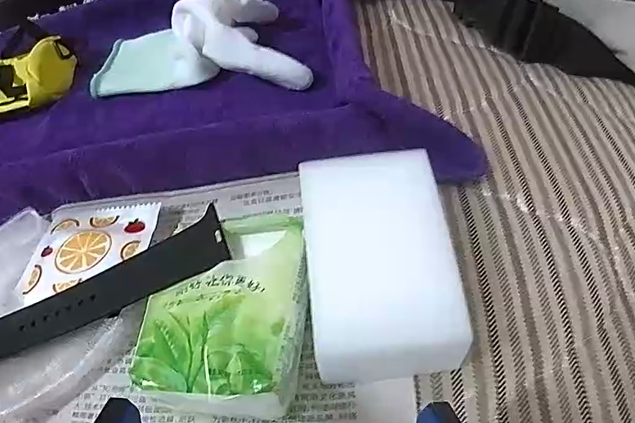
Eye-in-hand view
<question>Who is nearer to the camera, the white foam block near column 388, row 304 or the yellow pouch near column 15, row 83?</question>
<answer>the white foam block</answer>
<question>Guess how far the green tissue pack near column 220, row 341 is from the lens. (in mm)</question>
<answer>163 mm</answer>
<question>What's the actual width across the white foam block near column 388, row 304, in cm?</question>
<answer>5.0 cm</answer>
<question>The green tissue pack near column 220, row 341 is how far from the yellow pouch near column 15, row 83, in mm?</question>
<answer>285 mm</answer>
